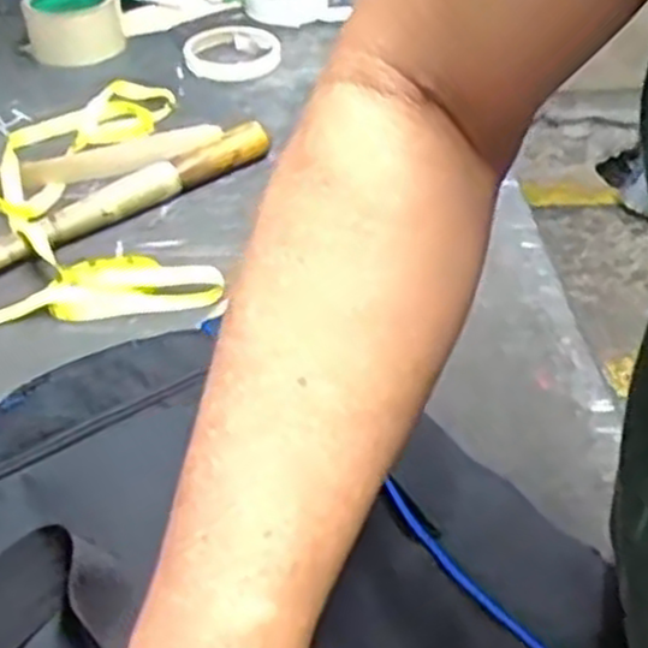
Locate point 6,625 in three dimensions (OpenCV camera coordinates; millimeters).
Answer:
(-138, 132, 385)

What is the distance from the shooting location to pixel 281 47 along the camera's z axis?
33.92 inches

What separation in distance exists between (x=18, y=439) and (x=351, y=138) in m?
0.27

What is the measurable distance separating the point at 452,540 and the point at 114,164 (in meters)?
0.43

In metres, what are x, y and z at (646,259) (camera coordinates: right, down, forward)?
(0.752, -0.151, 2.170)

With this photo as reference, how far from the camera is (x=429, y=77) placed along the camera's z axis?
0.29m

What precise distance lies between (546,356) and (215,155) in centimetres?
30.4

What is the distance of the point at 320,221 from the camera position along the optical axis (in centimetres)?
29.3

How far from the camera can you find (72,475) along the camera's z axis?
454 millimetres

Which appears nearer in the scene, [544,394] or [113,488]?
[113,488]

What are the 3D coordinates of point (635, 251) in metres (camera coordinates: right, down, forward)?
(0.737, -0.170, 2.200)

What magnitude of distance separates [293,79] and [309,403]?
60.0 centimetres

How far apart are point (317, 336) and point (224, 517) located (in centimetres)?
6.3

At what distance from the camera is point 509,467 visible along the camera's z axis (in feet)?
1.53

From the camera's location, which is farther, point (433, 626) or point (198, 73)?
point (198, 73)

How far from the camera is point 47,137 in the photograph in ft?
2.53

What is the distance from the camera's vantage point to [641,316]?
2022mm

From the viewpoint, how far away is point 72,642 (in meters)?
0.40

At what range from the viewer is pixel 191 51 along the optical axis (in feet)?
2.85

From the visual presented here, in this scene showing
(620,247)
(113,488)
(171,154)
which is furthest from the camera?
(620,247)

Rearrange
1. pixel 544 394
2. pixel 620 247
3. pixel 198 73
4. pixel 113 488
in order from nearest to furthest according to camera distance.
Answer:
pixel 113 488, pixel 544 394, pixel 198 73, pixel 620 247

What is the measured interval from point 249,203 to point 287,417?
42.2cm

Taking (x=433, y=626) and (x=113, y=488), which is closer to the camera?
(x=433, y=626)
